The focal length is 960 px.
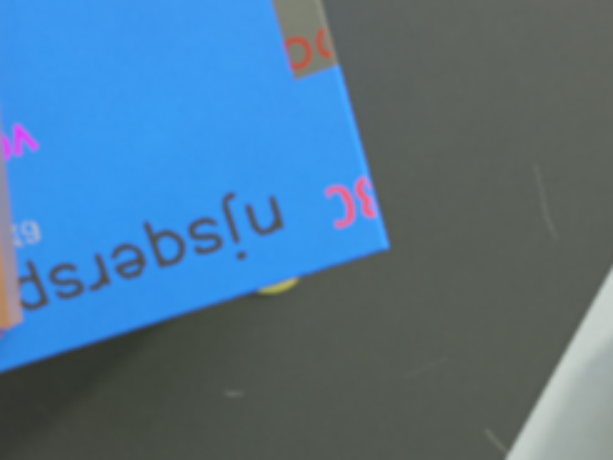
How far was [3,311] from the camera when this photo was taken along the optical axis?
0.649 feet

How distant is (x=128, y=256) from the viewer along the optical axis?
0.205 meters

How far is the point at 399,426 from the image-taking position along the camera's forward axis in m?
0.308

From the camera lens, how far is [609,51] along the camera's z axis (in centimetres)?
28.3

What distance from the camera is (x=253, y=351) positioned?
29.5 cm

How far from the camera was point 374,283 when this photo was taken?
0.294 metres

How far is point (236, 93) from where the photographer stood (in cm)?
19.9

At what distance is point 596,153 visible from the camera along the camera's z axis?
0.291m
